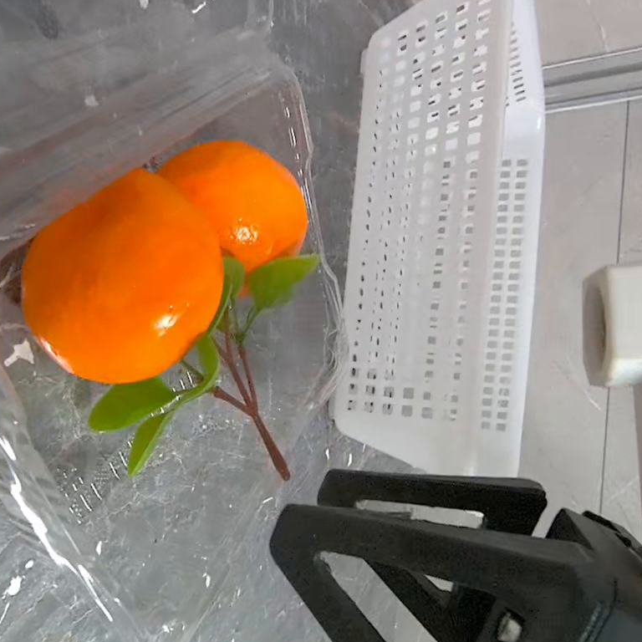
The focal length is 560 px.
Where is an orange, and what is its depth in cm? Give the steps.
Location: (122, 275)
Opposite edges: (50, 353), (197, 210)
Size in pixels = √((197 - 50)² + (353 - 210)²) = 205 px
Real size ≈ 5.6 cm
Distance from the camera = focal length × real size / size in pixels = 560 × 5.6 / 205 = 15.3 cm
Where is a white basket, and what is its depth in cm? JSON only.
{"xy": [429, 397], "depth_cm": 33.5}
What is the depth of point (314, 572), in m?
0.15
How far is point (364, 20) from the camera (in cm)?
41.4
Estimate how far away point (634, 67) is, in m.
0.56
